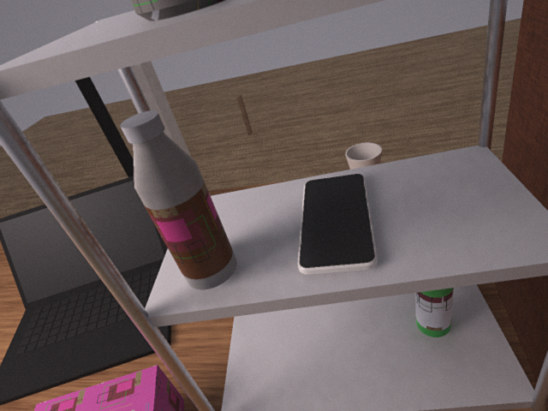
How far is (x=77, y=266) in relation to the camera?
30.14 inches

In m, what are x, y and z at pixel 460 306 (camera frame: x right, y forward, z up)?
(0.268, 0.530, -0.145)

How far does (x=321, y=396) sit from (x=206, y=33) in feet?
1.47

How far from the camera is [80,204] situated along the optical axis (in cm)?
76.2

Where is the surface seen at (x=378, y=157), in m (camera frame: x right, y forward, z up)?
(0.222, 0.787, 0.103)

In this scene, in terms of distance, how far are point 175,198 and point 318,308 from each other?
0.37m

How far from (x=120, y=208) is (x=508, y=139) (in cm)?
83.6

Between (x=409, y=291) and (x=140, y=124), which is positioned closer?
(x=140, y=124)

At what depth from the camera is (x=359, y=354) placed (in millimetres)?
509

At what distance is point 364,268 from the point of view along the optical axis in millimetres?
325

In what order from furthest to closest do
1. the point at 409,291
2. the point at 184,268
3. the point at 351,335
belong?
the point at 351,335 > the point at 184,268 > the point at 409,291

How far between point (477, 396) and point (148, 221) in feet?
2.08

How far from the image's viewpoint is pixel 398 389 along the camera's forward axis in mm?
460

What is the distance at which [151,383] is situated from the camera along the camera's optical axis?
1.509 feet

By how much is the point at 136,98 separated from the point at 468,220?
1.203 feet

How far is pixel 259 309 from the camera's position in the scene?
1.092 feet

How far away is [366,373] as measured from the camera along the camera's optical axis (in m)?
0.48

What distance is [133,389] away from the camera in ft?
1.51

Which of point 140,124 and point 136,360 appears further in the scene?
point 136,360

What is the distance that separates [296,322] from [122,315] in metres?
0.33

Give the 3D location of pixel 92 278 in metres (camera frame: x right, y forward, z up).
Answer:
(-0.377, 0.768, -0.153)

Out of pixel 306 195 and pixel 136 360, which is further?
pixel 136 360

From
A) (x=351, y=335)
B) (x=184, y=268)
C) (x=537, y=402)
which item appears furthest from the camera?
(x=351, y=335)
